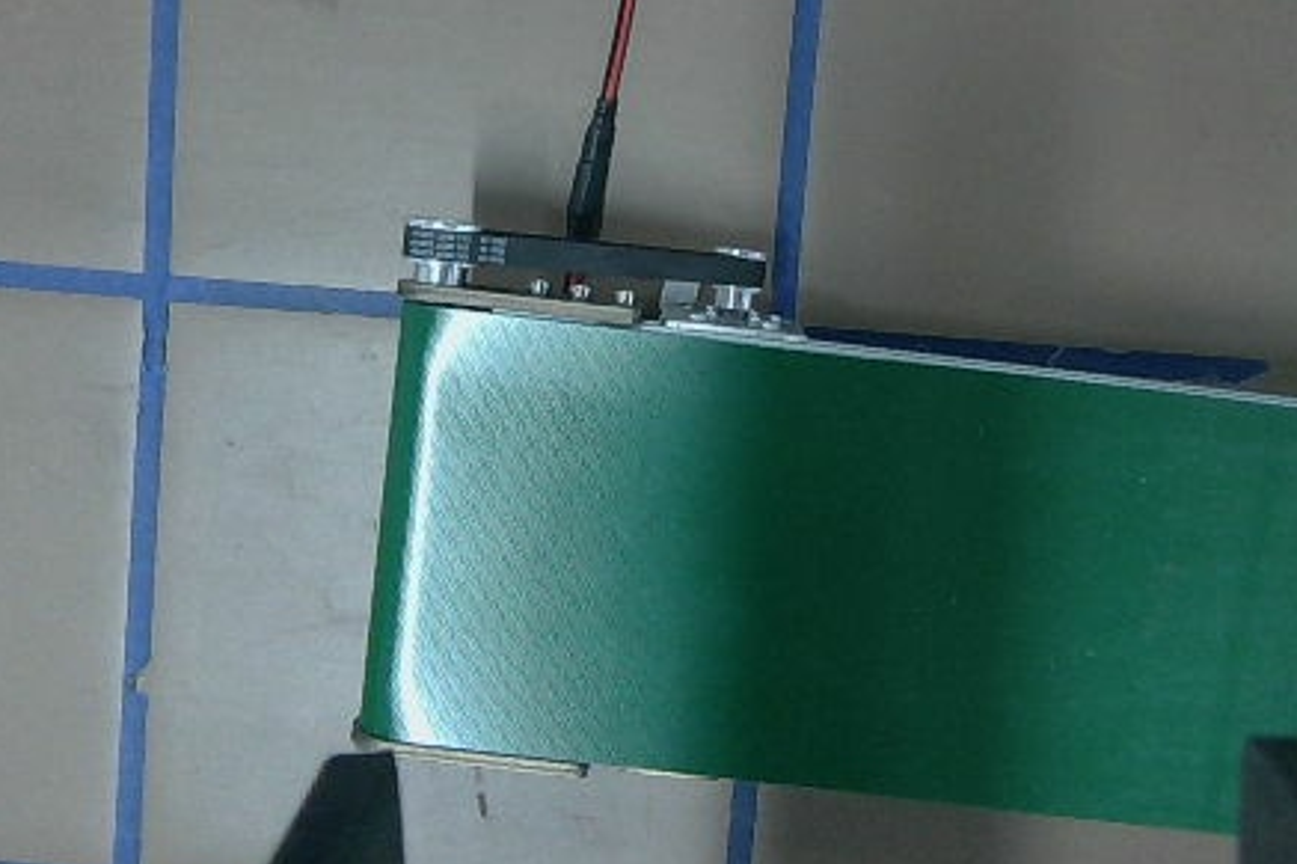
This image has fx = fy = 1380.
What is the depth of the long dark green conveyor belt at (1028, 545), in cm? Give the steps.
True size ≈ 14.6 cm
Edge pixels: (1000, 805), (1047, 374)
Size in the image = √((1047 - 1000)² + (805 - 374)²) = 434 px
Depth = focal length · true size / size in the image = 1380 · 14.6 / 434 = 46.4 cm
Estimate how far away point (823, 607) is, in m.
0.459
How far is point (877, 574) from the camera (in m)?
0.459
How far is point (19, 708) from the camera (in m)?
0.540
